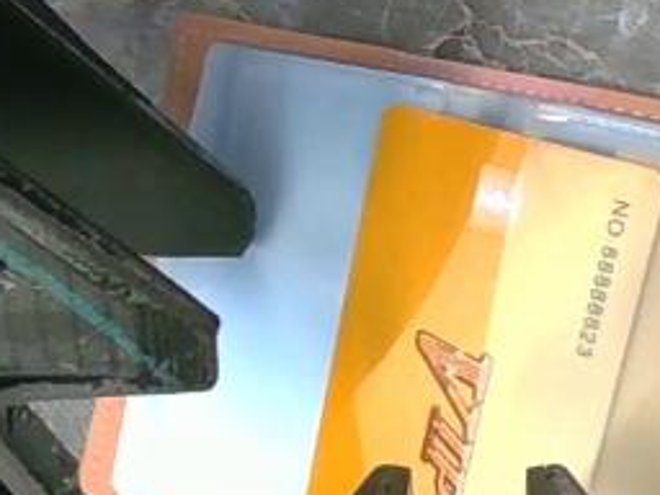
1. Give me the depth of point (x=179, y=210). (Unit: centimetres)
21
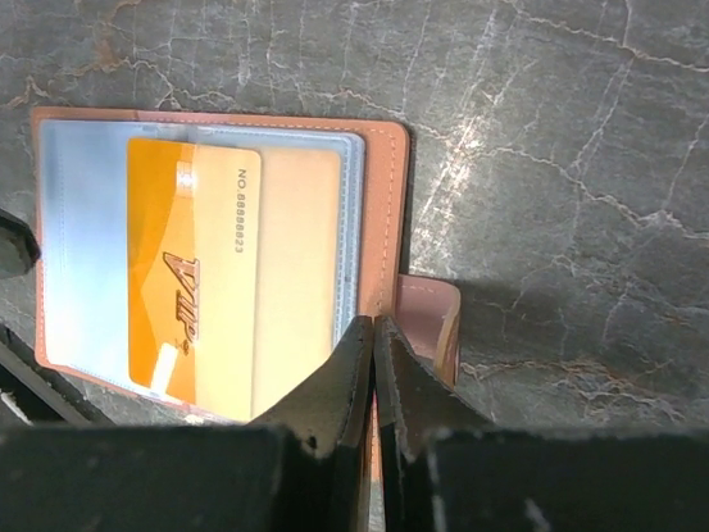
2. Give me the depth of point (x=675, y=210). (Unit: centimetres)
12
